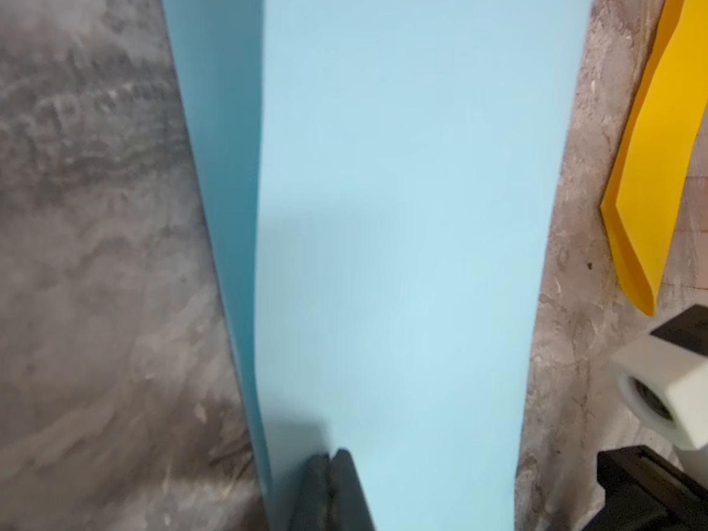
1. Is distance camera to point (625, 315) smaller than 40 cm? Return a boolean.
true
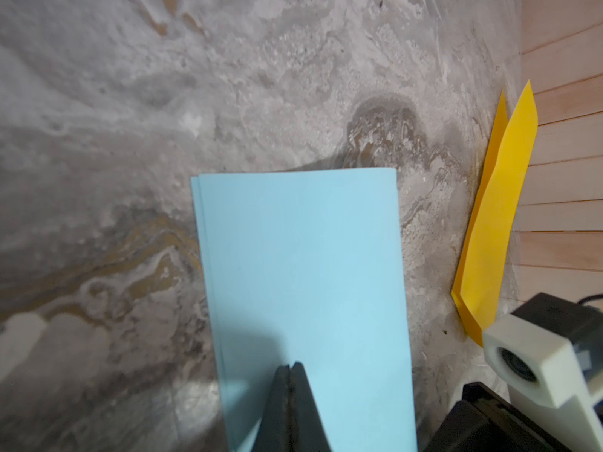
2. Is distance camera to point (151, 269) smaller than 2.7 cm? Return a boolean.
false
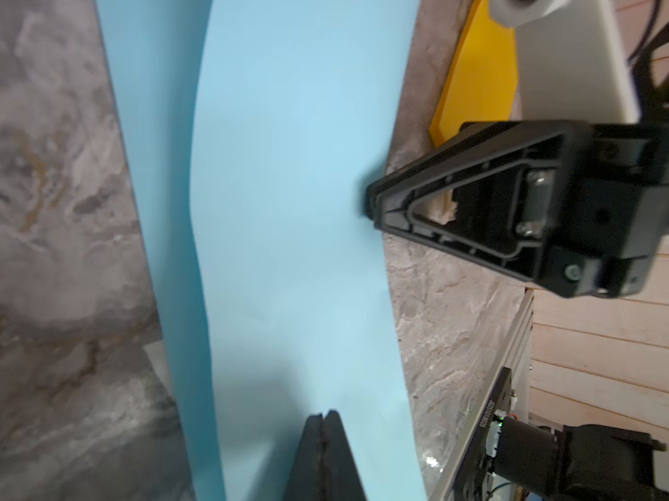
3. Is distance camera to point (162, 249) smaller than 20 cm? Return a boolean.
true
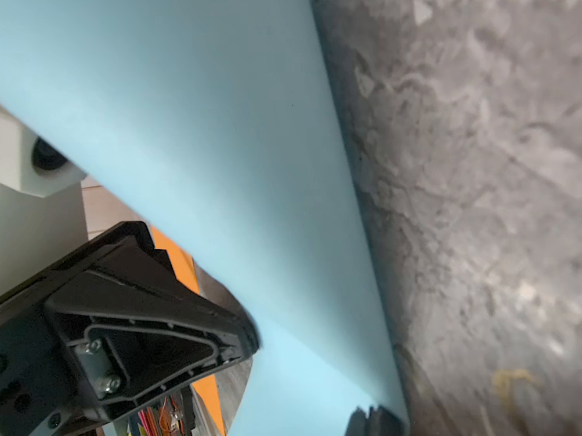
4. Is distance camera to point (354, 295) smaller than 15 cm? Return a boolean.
true
